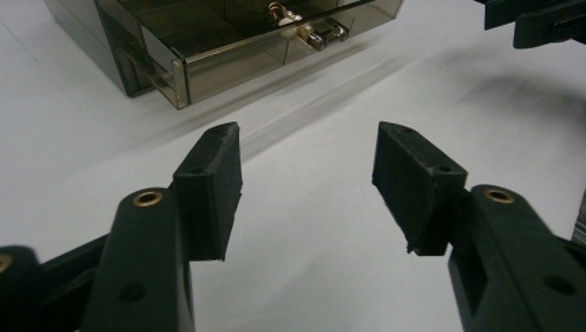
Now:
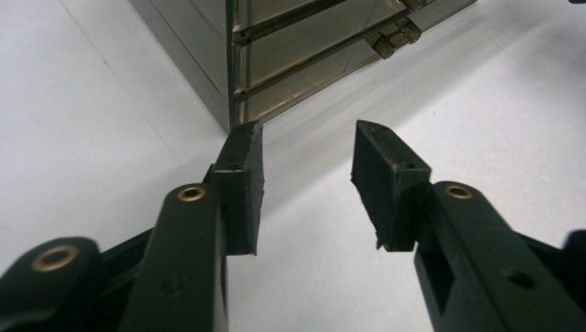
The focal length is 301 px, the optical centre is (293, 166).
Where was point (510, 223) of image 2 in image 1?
[365, 143]
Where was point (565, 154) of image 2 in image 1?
[412, 102]
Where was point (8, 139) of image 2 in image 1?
out of view
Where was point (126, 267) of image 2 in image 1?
on the gripper
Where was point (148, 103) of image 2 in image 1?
[65, 80]
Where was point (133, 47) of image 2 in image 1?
[60, 52]
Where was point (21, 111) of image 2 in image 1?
out of view
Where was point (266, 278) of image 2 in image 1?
[143, 179]
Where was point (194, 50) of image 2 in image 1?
[90, 24]
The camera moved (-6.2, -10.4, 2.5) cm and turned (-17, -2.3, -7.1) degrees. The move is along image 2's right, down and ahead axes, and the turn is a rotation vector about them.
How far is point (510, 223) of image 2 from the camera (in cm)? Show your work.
Same point in image 1: (365, 143)
Lens distortion: small
Without the rotation = (365, 143) rotated by (17, 2.3, 7.1) degrees = (392, 59)
Disparity in y = 59 - 223 = -164 px
Pixels from centre = 59 - 166 = -107 px
Depth = (focal length * move down - pixels from centre * move ahead) / disparity = (301 * (-10.4) - (-107) * 2.5) / (-164) = (-3130.4 - (-267.5)) / (-164) = -2862.9 / (-164) = 17.5 cm
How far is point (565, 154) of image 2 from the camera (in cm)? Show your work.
Same point in image 1: (412, 102)
Lens distortion: small
Without the rotation = (412, 102) rotated by (17, 2.3, 7.1) degrees = (454, 16)
Disparity in y = 16 - 154 = -138 px
Pixels from centre = 16 - 166 = -150 px
Depth = (focal length * move down - pixels from centre * move ahead) / disparity = (301 * (-10.4) - (-150) * 2.5) / (-138) = (-3130.4 - (-375)) / (-138) = -2755.4 / (-138) = 20.0 cm
